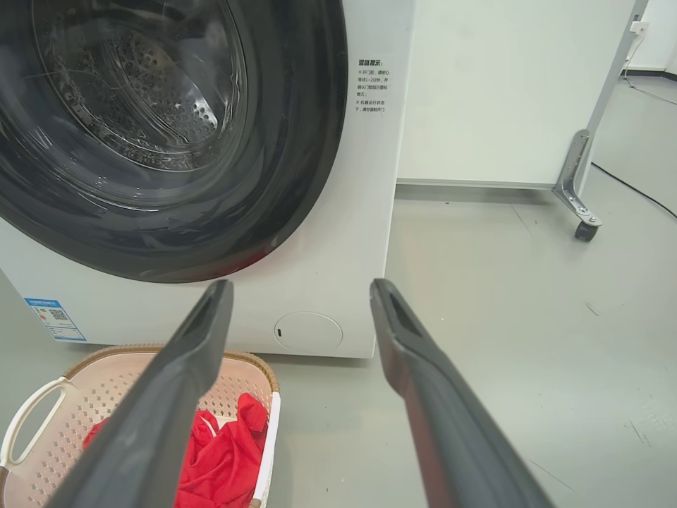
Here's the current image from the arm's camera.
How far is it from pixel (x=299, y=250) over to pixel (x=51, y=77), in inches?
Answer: 13.8 in
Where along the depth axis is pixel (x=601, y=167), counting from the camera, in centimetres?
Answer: 140.7 cm
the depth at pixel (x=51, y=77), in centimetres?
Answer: 38.4 cm
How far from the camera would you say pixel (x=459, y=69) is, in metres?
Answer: 0.899 m
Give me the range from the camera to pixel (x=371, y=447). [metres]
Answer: 0.495 m
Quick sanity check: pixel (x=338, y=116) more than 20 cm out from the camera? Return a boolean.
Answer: True
